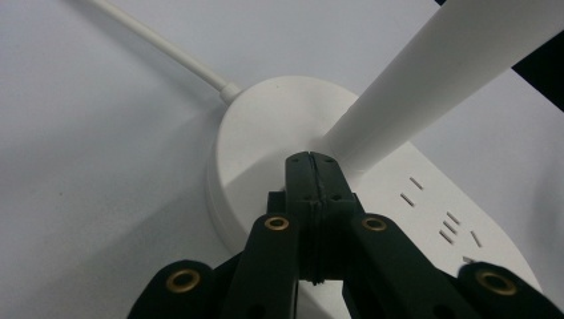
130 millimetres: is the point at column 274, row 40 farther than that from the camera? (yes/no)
Yes.
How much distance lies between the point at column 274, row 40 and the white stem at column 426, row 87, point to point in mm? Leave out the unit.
145
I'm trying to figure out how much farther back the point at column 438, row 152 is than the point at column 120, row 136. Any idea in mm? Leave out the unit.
77
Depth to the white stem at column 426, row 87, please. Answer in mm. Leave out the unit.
75
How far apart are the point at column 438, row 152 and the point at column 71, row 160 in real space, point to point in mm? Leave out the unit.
219
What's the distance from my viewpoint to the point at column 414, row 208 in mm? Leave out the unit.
132
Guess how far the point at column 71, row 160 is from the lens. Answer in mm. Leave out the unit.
118
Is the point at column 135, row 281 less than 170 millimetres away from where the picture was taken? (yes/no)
Yes.
